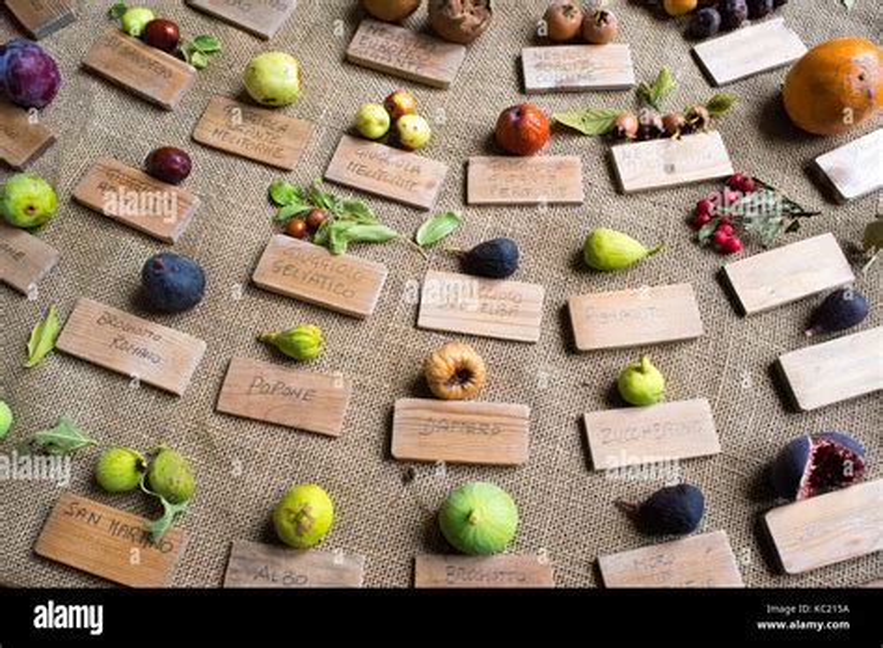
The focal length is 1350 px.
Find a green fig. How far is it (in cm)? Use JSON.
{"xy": [613, 250], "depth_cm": 102.7}
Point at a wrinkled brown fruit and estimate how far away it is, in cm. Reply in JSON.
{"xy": [455, 371], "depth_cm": 98.0}
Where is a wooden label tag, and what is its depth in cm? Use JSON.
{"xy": [108, 542], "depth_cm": 94.1}
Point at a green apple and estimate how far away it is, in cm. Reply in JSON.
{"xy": [274, 79], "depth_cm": 107.8}
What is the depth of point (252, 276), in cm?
103.1
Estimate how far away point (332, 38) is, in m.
1.142
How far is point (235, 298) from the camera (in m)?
1.027
